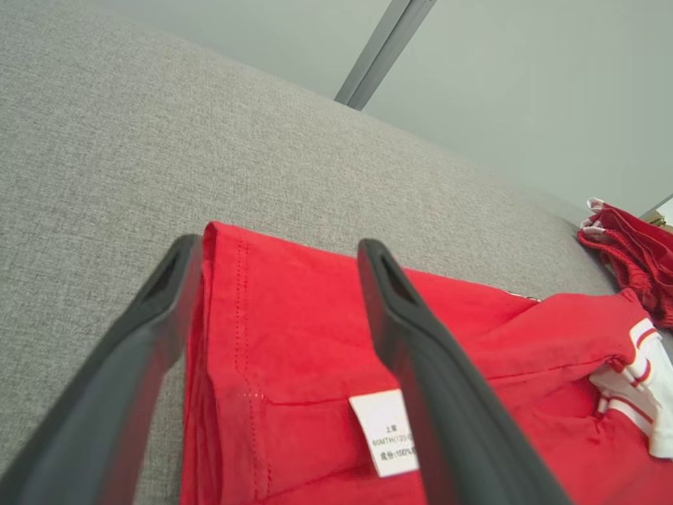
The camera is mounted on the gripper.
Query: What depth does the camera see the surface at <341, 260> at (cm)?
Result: Approximately 22.7 centimetres
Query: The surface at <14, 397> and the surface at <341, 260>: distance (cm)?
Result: Approximately 16.1 centimetres
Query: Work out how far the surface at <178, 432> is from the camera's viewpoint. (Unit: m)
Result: Approximately 0.140 metres
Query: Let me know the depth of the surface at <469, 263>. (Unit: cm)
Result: Approximately 31.6 centimetres
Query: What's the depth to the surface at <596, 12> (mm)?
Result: Approximately 718 millimetres
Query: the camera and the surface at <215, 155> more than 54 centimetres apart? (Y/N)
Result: N
